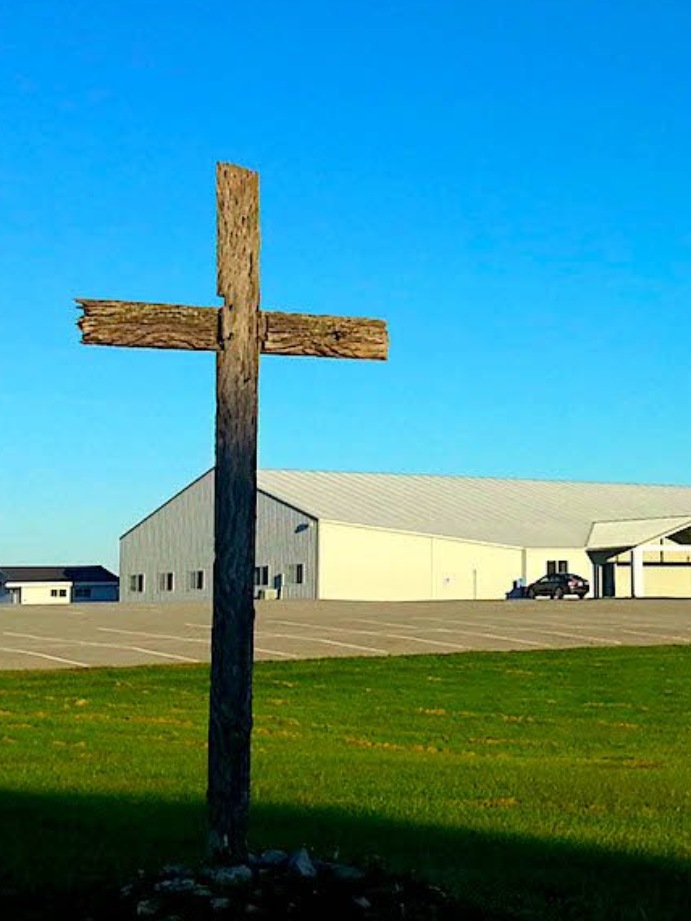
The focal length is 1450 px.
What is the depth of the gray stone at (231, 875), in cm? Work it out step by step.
Endpoints: (211, 878), (253, 873)
True span: about 21.2 cm
Span in the image = sqrt((253 - 211)^2 + (878 - 873)^2) = 42 px
Depth = focal length * true span / span in the image = 1450 * 21.2 / 42 = 731.9 cm
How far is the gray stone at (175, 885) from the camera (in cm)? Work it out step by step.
Endpoints: (157, 884), (197, 884)
True span: about 19.9 cm
Span in the image = 197 - 157 = 40 px
Depth = focal length * true span / span in the image = 1450 * 19.9 / 40 = 721.4 cm
